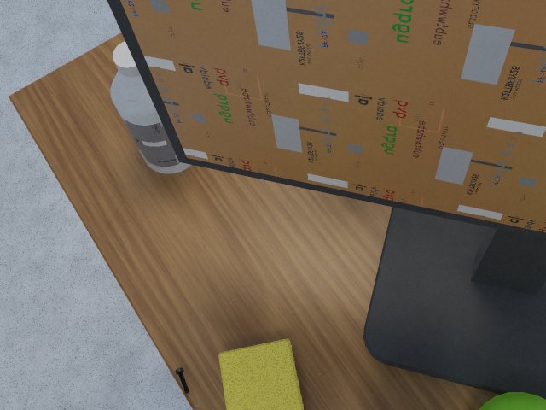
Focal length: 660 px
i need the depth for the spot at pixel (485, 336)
57.1 cm

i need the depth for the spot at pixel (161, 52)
39.1 cm

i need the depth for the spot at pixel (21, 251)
167.6 cm

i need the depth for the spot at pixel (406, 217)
62.7 cm

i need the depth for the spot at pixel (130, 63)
55.7 cm

